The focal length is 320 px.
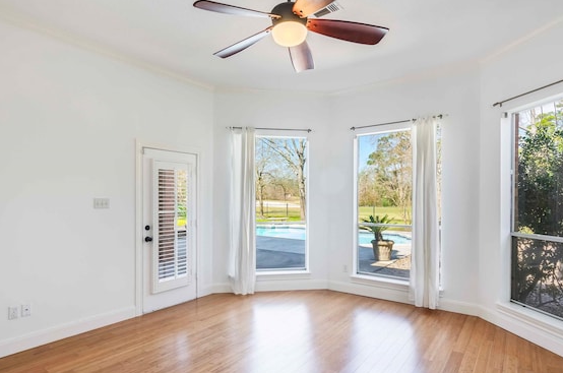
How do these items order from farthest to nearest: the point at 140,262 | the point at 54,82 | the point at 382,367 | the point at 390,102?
the point at 390,102 > the point at 140,262 > the point at 54,82 > the point at 382,367

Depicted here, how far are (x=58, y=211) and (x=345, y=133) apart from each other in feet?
12.5

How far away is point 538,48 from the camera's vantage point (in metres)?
3.26

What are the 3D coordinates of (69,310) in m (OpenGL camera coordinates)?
(-2.17, -1.27, -3.22)

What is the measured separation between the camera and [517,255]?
358 centimetres

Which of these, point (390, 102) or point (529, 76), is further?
point (390, 102)

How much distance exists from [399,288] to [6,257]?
4439mm

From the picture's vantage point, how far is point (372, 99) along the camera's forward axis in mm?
4736

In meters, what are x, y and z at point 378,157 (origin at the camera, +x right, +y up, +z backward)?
(1.41, 0.43, -4.75)

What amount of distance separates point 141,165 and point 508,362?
13.9 ft

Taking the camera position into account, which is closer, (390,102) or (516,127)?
(516,127)

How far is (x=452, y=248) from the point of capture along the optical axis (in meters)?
4.07

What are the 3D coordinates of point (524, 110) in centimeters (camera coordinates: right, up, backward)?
(259, 81, -352)

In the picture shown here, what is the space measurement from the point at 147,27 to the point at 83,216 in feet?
6.63

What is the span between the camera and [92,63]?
3478mm

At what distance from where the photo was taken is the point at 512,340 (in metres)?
3.22

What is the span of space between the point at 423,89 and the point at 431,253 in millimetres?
2137

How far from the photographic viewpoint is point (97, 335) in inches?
127

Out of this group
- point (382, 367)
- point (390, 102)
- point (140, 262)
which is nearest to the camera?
point (382, 367)

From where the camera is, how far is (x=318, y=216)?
498 centimetres

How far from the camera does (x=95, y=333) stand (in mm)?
3284

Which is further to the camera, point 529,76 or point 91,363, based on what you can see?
point 529,76

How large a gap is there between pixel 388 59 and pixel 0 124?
3.97 metres
